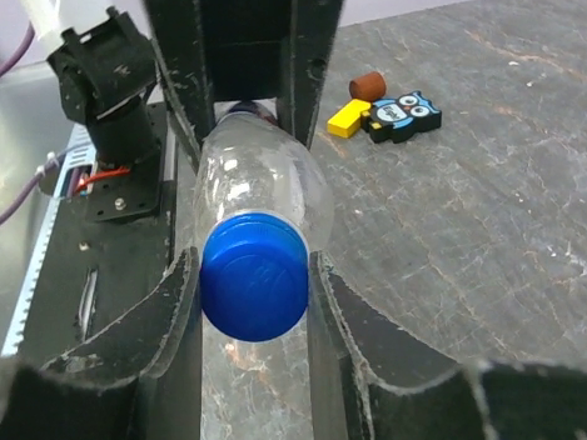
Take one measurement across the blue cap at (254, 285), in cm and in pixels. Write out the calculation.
Physical size: about 3.3 cm
Edges: (254, 213), (254, 340)
Size in the image = 340 - 213 = 127 px
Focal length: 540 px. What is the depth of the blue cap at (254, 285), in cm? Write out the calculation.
Depth = focal length * physical size / size in the image = 540 * 3.3 / 127 = 14.0 cm
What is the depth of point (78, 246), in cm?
48.2
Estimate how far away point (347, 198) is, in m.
0.477
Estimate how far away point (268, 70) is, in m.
0.259
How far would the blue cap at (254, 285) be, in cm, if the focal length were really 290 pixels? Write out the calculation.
Depth = focal length * physical size / size in the image = 290 * 3.3 / 127 = 7.5 cm
